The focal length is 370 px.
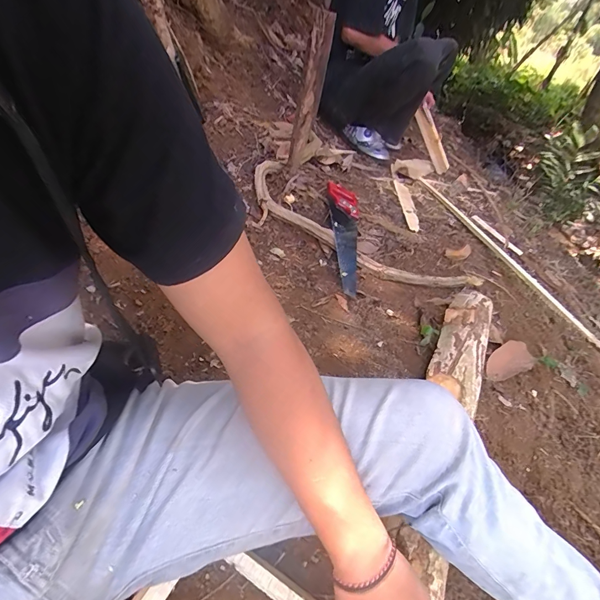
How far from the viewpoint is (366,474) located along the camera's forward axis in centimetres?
34.6

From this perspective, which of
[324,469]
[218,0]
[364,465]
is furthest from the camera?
[218,0]

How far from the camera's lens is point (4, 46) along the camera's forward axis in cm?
16.8

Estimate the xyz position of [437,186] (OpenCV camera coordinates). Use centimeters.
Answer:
(53.3, -43.7, 142.7)

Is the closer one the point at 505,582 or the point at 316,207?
the point at 505,582

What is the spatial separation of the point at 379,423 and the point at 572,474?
51.8 centimetres

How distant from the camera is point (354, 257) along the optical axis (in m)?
0.90

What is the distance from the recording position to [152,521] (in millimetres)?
306

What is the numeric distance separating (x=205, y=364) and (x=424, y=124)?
144.7 cm

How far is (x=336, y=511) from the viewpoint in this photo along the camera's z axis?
0.30 metres

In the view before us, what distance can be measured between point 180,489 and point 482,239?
3.498 ft

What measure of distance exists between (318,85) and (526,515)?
3.262 feet

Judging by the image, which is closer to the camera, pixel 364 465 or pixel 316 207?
pixel 364 465

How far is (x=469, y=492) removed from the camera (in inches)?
14.27

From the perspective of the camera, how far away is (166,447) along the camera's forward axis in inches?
13.27

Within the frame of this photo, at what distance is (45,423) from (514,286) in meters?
1.09

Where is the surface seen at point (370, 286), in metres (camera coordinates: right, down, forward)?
(0.167, -0.031, 0.864)

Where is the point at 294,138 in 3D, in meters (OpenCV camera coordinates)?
(-0.014, -0.448, 1.041)

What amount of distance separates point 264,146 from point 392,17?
75.7cm

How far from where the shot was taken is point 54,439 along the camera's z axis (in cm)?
27.4

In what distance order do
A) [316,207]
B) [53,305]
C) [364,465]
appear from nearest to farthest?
[53,305] → [364,465] → [316,207]

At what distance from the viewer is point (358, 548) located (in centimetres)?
29.7

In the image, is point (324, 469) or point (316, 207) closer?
point (324, 469)
